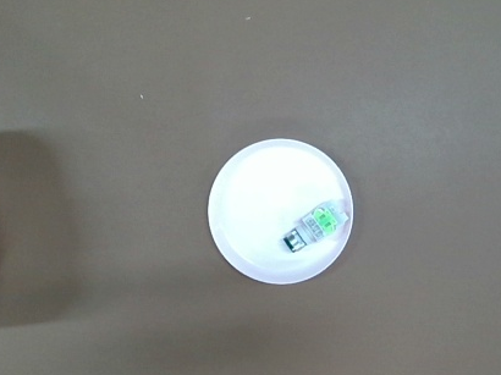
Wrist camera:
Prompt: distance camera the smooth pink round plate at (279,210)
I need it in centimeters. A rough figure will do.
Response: 61 cm

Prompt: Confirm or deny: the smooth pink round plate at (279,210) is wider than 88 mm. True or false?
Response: True

